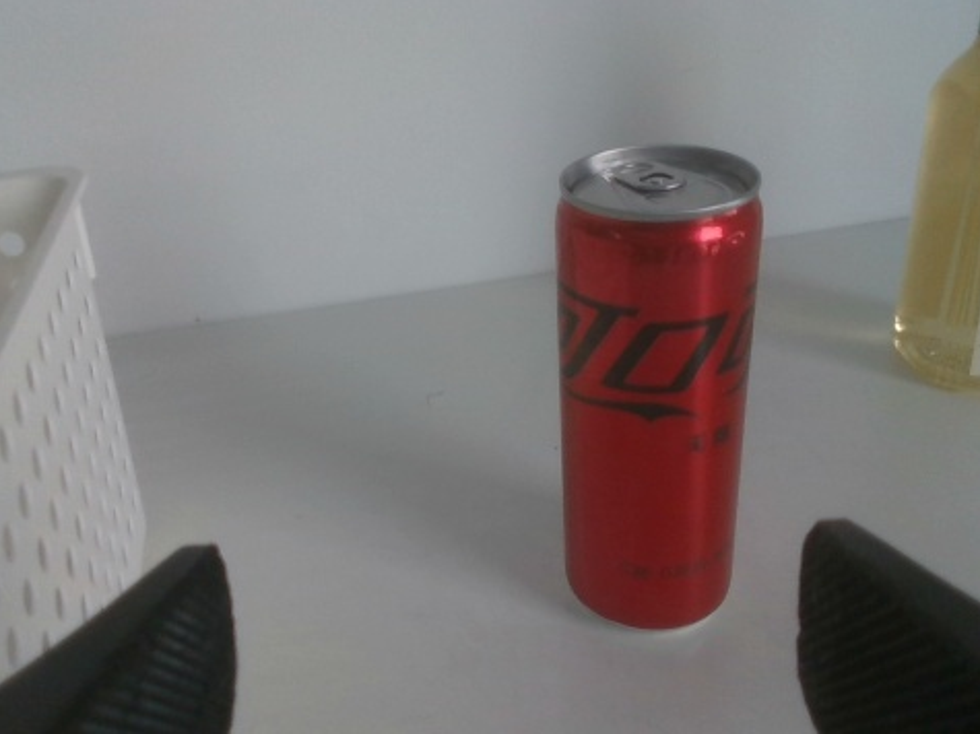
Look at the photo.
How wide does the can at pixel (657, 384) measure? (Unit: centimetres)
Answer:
5.3 cm
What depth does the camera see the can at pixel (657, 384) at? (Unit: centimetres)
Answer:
25.3 cm
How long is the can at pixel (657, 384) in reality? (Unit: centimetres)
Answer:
15.8 cm
